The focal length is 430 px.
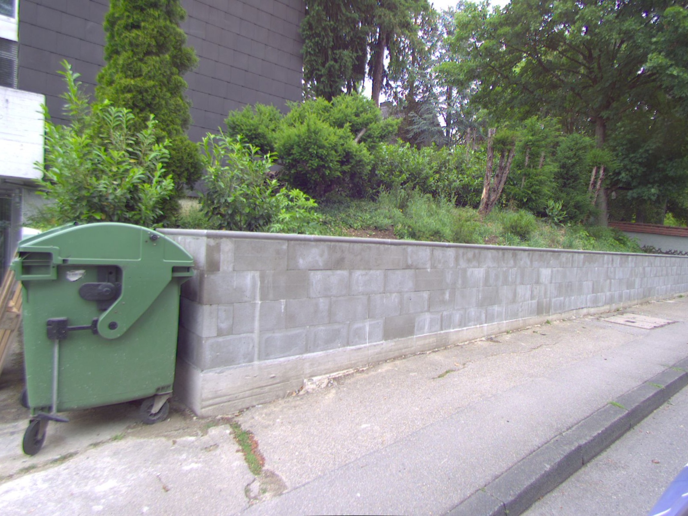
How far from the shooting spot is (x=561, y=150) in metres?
13.3

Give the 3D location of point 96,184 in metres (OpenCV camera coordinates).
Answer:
(-2.41, -0.69, 4.23)

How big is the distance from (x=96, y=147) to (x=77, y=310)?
8.77 feet

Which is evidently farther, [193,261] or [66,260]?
[193,261]

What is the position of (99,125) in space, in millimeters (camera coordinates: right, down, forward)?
(-2729, -1422, 4839)

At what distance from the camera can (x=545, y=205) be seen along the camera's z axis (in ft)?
46.5

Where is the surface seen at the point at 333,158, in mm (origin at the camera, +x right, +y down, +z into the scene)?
(-154, -1418, 6320)

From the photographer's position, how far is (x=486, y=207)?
34.7ft

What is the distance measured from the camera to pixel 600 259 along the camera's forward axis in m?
8.28

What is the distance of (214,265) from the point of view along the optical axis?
133 inches

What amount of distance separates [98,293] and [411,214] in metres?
6.06

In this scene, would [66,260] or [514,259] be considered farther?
[514,259]

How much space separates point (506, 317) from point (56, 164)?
224 inches

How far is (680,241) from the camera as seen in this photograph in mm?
19519

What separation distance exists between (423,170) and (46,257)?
865cm

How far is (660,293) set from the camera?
11.0 metres

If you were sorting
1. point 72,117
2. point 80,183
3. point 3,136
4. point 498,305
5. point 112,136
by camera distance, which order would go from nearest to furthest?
point 80,183
point 72,117
point 112,136
point 498,305
point 3,136

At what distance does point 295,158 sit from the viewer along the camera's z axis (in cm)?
655

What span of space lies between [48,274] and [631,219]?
28.7 meters

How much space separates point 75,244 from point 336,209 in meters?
4.48

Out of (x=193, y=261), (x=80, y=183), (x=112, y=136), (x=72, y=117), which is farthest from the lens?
(x=112, y=136)

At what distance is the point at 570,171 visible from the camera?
12971mm

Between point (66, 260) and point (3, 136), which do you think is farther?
point (3, 136)
